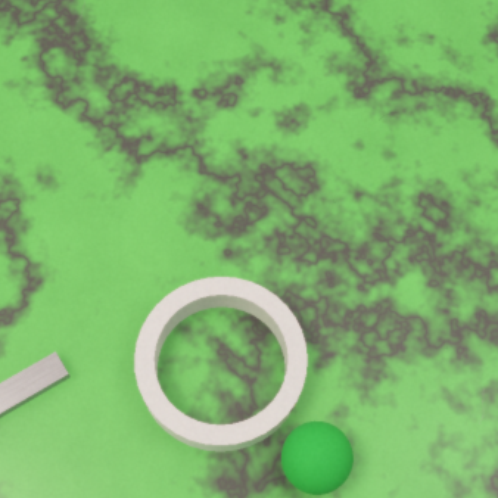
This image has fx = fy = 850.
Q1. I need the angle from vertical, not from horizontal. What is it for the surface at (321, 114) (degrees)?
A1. 90 degrees

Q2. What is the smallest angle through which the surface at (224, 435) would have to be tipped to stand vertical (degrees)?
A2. 90 degrees

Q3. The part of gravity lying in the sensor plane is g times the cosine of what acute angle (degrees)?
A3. 68 degrees

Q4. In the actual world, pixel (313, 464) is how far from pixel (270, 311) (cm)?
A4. 9.3 centimetres

